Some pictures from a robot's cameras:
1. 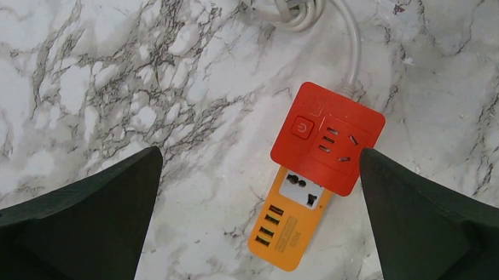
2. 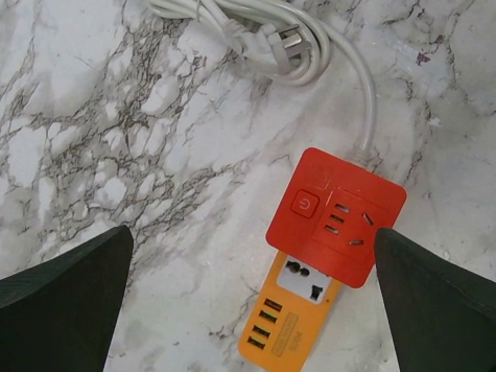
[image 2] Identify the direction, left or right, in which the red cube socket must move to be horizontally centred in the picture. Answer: left
